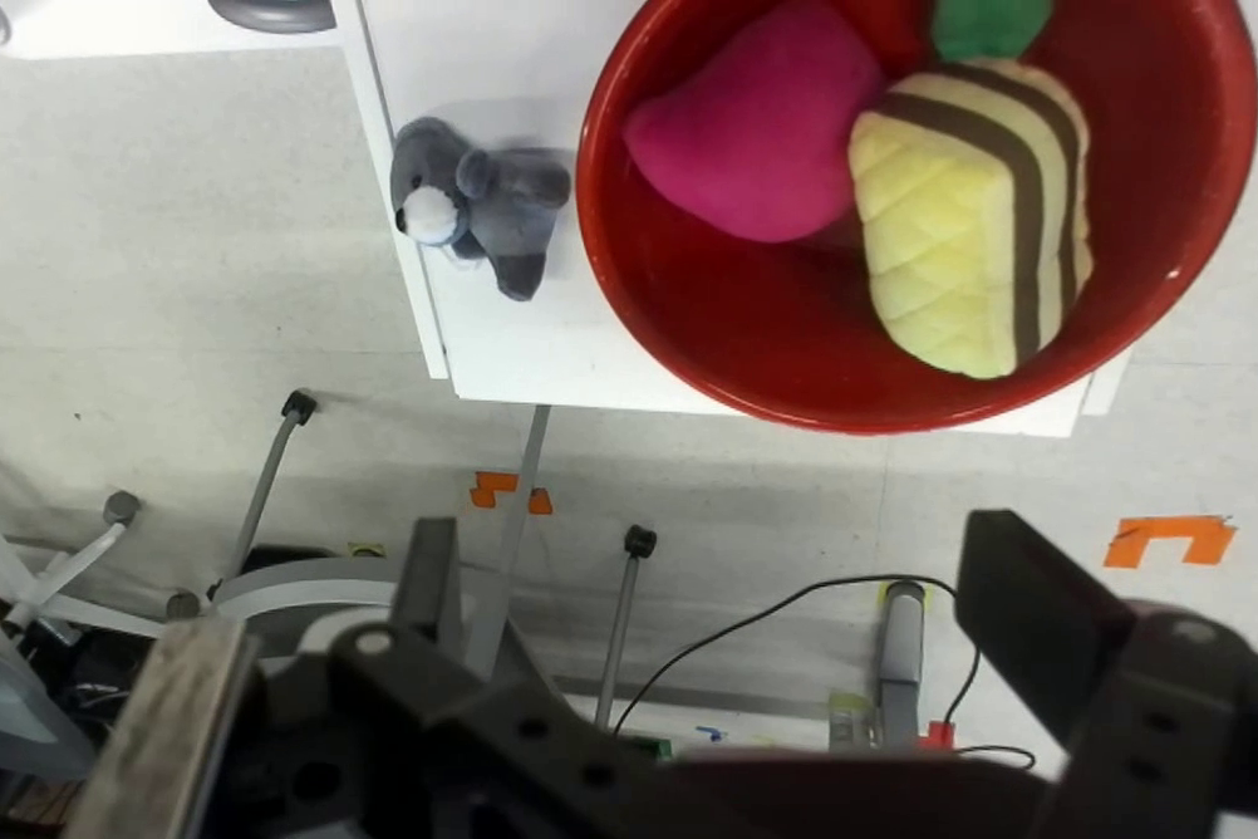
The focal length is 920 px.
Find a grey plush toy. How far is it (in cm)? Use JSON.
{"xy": [478, 199], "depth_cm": 29.0}
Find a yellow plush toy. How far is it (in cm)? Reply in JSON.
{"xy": [969, 142], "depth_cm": 21.5}
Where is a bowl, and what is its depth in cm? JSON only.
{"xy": [746, 312], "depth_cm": 29.2}
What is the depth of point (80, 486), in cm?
201.2
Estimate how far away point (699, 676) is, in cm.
184.4
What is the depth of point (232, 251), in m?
1.437
